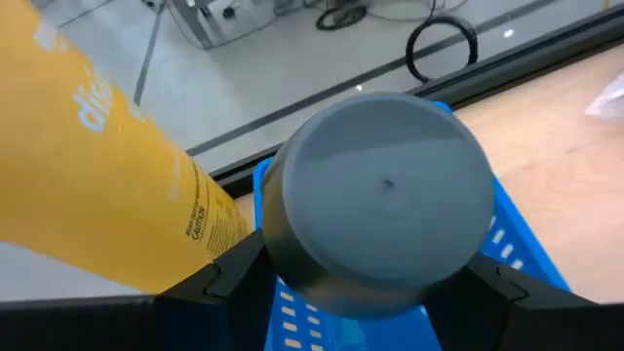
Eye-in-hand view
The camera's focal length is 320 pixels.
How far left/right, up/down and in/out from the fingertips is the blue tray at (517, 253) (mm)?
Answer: 75 millimetres to the right; 19 millimetres down; 16 millimetres forward
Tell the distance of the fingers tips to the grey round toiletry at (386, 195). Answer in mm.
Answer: approx. 49 millimetres
